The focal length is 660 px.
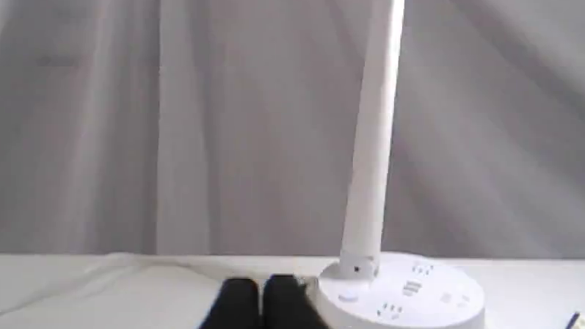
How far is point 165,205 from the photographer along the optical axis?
1.457 meters

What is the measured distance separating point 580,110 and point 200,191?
0.856 m

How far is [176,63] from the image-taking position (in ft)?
4.612

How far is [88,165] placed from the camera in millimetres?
1441

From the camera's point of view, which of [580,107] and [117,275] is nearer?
[117,275]

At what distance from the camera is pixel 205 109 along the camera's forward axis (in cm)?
142.1

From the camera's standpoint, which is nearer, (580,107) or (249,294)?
(249,294)

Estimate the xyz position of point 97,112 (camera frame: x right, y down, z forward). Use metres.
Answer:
(-0.425, -0.113, 1.422)

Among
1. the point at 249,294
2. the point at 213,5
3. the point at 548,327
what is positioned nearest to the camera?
the point at 249,294

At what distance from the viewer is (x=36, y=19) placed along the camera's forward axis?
1389mm

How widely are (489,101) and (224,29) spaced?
23.86 inches

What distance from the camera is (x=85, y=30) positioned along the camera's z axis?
1.395 metres

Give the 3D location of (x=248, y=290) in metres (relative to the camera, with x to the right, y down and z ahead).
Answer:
(-0.008, 0.022, 0.113)

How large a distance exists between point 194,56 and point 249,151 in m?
0.235

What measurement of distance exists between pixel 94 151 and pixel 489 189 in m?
0.894

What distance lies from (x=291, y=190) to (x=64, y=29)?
0.599 m

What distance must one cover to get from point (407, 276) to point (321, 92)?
859 millimetres

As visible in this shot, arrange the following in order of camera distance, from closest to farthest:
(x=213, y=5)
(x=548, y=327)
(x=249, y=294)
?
(x=249, y=294)
(x=548, y=327)
(x=213, y=5)

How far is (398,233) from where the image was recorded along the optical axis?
5.034ft

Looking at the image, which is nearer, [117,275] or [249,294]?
[249,294]

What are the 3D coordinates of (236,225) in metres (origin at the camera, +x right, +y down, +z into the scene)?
(-0.124, 0.135, 1.467)

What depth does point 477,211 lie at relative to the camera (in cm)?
154.2

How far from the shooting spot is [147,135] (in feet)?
4.689
